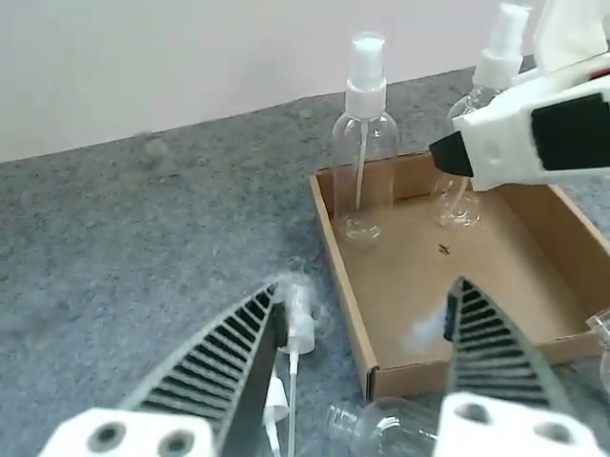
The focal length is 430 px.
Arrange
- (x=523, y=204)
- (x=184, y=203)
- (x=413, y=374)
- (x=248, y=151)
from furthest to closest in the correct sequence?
(x=248, y=151) → (x=184, y=203) → (x=523, y=204) → (x=413, y=374)

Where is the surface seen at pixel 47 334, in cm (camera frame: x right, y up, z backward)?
(-16.4, -6.9, -27.6)

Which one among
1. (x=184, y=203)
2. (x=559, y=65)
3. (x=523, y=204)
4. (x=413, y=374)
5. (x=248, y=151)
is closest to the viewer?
(x=559, y=65)

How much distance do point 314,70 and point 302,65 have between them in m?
0.014

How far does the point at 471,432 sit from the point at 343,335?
7.57 inches

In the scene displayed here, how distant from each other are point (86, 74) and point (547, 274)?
1.305 ft

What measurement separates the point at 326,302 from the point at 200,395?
192 mm

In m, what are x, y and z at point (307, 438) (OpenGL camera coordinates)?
(0.002, -0.109, -0.222)

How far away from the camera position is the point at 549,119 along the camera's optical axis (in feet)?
0.506

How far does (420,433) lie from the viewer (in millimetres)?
220

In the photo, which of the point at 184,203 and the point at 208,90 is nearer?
the point at 184,203

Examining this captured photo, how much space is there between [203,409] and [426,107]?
395mm

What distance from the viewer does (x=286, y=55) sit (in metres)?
0.413

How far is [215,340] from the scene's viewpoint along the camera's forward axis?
104 millimetres

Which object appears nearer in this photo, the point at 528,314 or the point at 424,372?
the point at 424,372

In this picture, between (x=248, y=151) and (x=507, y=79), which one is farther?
(x=248, y=151)

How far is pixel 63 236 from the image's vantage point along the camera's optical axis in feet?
1.100

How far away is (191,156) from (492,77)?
0.856 feet

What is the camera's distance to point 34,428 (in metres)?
0.235

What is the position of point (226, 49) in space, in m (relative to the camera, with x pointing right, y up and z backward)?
(-0.071, 0.162, -0.395)

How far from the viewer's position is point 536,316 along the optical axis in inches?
10.17

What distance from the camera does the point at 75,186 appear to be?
0.378 meters

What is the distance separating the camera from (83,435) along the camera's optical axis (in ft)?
0.237
